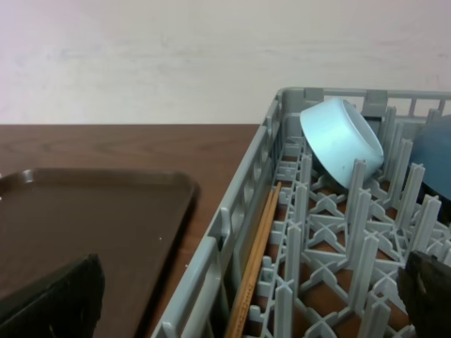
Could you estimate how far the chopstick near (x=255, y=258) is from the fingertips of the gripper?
19.8cm

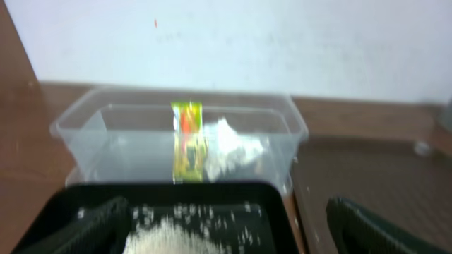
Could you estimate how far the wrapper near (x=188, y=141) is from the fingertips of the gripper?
18.8cm

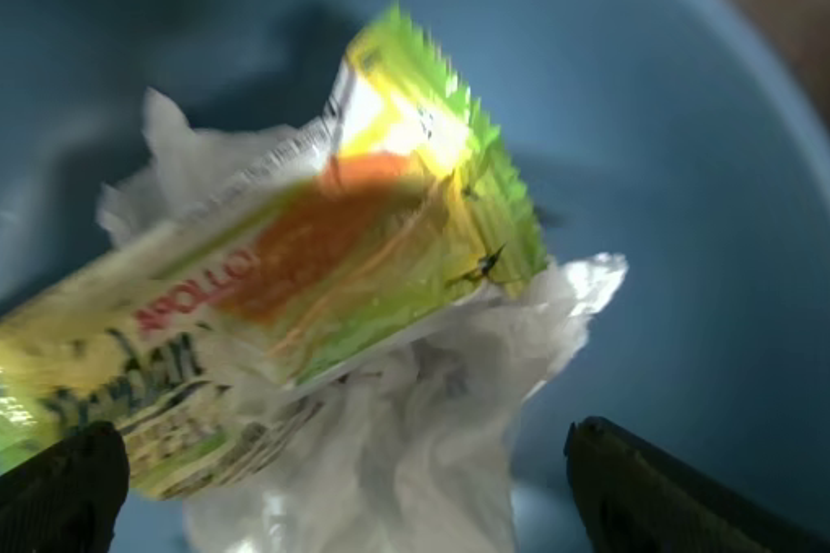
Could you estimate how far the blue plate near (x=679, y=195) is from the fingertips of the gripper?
7.5cm

